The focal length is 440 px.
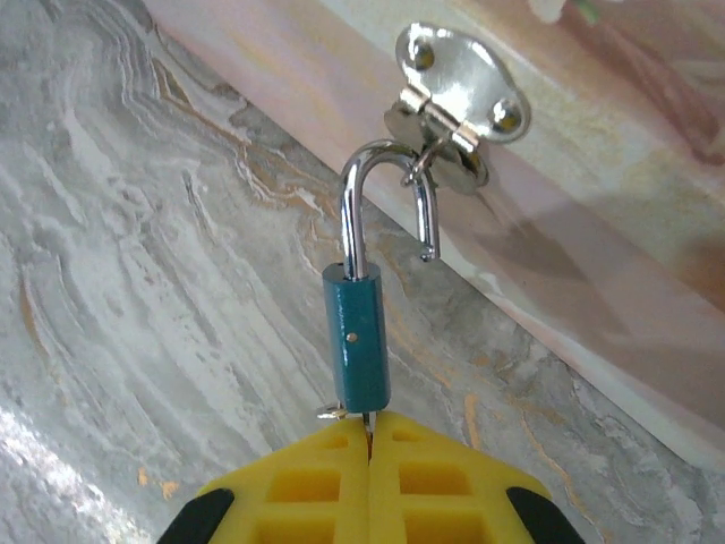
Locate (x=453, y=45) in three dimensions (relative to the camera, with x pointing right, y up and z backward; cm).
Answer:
(1.2, 3.1, -6.0)

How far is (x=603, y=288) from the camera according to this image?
8.3cm

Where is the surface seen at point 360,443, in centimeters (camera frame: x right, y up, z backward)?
(-0.1, -3.1, -7.9)

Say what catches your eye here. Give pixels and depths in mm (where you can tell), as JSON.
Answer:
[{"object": "thin silvery key", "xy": [335, 415]}, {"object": "small blue cylindrical padlock", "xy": [354, 341], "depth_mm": 81}, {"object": "shiny metal hasp", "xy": [459, 91], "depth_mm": 65}]

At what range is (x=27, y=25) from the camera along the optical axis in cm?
14.5

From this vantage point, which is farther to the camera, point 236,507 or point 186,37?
point 186,37

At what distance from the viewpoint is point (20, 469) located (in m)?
0.12

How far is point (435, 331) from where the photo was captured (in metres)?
0.13

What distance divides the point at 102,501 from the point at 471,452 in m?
0.10

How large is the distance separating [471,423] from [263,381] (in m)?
0.06

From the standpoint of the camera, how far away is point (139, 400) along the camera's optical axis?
4.79 inches

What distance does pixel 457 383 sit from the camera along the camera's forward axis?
0.13 metres

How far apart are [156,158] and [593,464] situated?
0.527 ft

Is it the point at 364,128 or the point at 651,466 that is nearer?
the point at 364,128

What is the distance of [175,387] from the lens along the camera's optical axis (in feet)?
0.40

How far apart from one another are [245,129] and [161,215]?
38 millimetres

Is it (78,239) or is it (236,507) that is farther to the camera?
(78,239)

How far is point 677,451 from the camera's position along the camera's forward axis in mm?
126
